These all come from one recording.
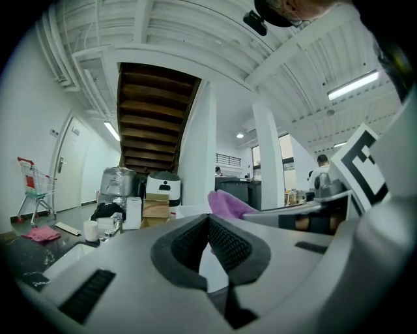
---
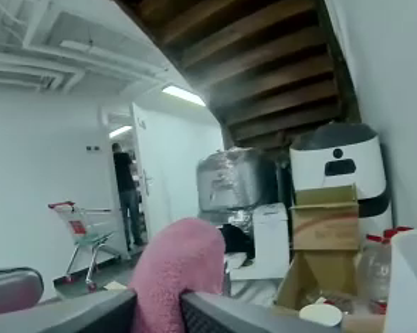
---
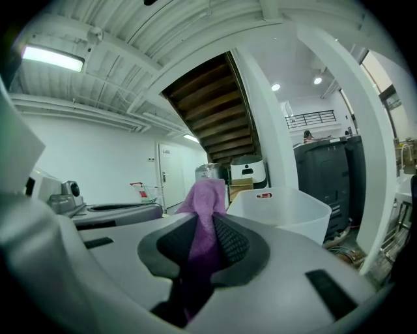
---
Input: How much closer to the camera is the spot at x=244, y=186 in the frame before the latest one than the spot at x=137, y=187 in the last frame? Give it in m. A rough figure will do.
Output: 0.5 m
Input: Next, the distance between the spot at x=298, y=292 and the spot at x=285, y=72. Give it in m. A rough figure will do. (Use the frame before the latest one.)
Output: 1.7 m
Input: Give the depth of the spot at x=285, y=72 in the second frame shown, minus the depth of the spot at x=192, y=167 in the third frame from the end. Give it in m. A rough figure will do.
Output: 0.5 m
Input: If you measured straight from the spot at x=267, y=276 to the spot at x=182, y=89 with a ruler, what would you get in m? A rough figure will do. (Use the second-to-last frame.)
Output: 2.8 m
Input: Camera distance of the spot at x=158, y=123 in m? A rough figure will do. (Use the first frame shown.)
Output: 1.6 m
